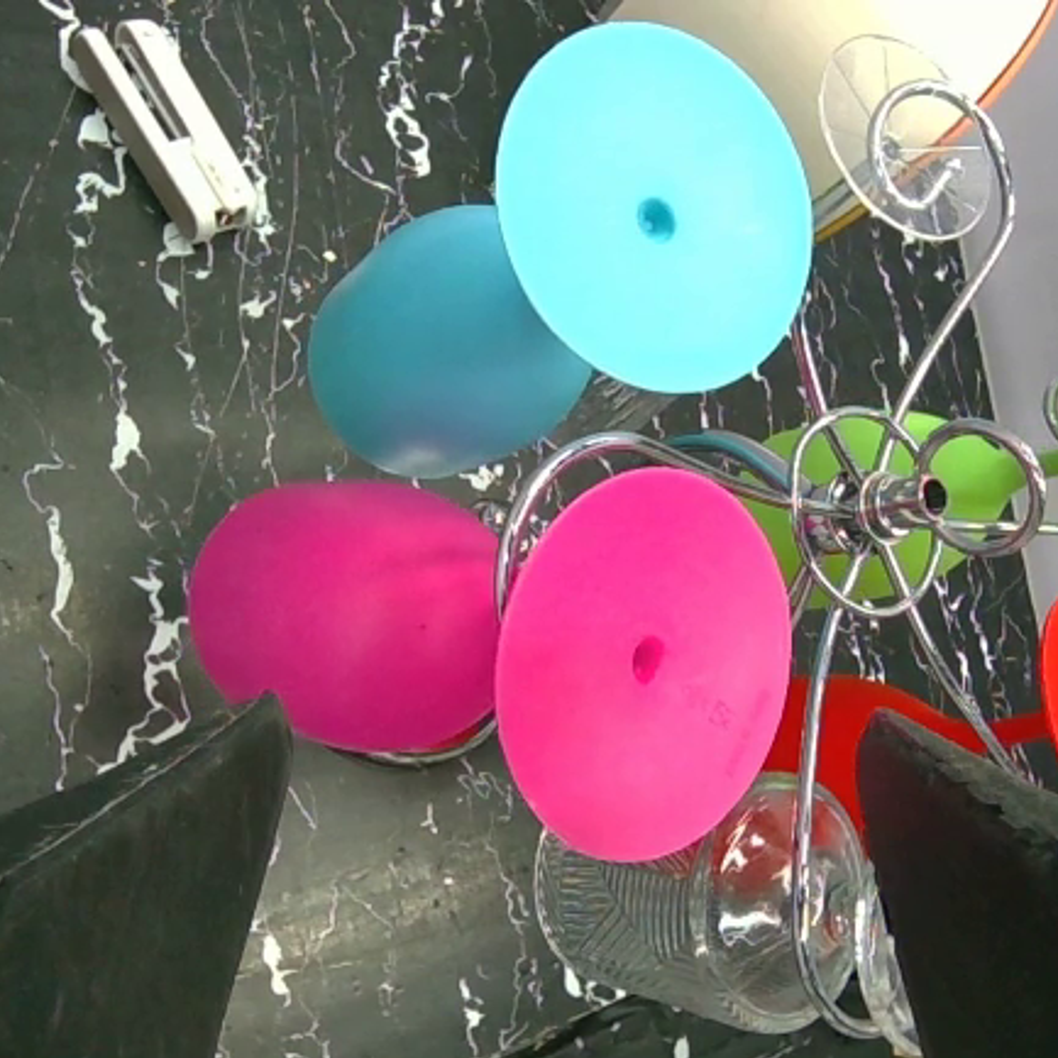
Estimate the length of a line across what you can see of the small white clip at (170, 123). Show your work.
Physical span ≈ 4.3 cm
Endpoints: (128, 147), (205, 104)
Span in the image = sqrt((205 - 128)^2 + (147 - 104)^2) = 88 px
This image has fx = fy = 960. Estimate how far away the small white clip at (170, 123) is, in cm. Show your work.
Depth = focal length * physical span / span in the image = 960 * 4.3 / 88 = 46.9 cm
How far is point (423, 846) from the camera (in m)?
0.508
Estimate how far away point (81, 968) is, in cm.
8.9
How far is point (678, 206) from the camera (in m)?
0.200
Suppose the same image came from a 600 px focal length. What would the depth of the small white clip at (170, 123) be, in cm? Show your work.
Depth = focal length * physical span / span in the image = 600 * 4.3 / 88 = 29.3 cm
